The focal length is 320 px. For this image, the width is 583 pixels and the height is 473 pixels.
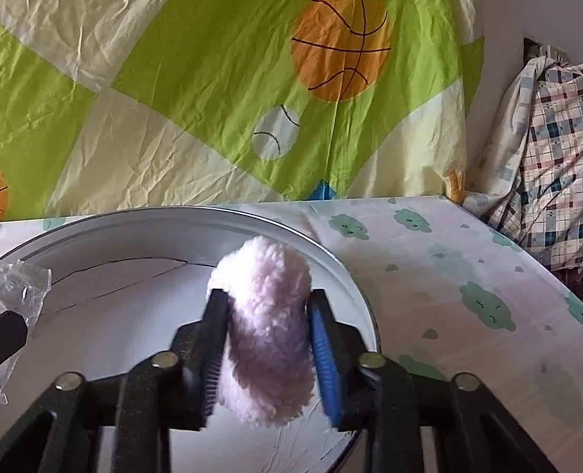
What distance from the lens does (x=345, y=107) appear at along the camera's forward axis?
39.0 cm

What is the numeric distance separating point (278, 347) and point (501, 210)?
51.7cm

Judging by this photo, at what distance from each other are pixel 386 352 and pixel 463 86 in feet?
1.20

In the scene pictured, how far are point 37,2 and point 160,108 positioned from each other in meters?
0.22

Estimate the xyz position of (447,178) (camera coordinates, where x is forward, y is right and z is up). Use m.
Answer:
(0.436, 0.233, 0.083)

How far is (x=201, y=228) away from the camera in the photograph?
27.3 cm

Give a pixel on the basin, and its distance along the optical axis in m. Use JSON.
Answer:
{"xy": [345, 273], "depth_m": 0.194}

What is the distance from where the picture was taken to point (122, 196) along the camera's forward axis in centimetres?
39.4

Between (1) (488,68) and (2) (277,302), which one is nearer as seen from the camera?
(2) (277,302)

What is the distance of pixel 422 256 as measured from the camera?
1.080 feet

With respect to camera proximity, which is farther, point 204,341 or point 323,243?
point 323,243

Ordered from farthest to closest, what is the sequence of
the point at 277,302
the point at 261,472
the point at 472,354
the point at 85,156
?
the point at 85,156 → the point at 472,354 → the point at 261,472 → the point at 277,302

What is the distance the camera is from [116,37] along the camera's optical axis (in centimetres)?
27.0

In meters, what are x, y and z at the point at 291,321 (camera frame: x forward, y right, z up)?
(0.110, 0.000, -0.030)

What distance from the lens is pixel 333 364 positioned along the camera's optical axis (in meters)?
0.08

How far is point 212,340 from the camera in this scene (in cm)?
9.1

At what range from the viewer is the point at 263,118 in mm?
380

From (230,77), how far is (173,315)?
0.914 ft

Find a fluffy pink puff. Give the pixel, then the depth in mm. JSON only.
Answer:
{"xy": [267, 336], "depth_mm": 107}
